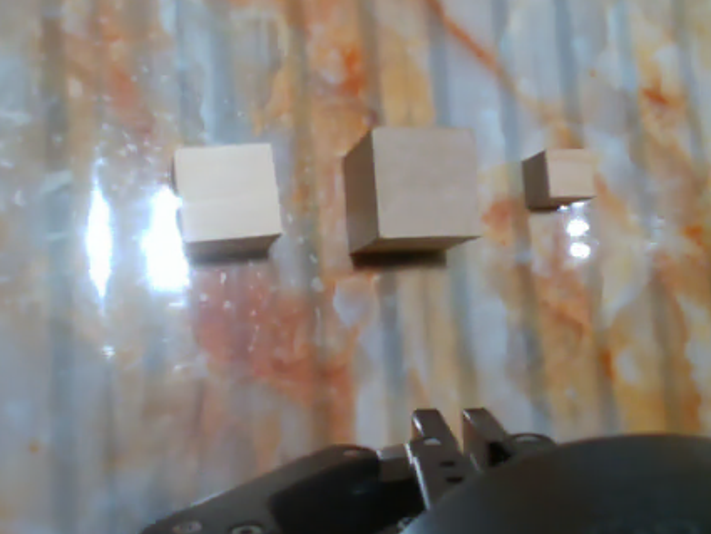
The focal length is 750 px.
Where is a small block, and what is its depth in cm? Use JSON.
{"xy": [559, 168], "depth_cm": 44.9}
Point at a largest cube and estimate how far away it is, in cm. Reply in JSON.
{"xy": [410, 164], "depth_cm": 39.2}
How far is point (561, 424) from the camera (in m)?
0.458
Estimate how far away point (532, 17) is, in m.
0.494
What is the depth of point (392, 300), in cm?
44.3
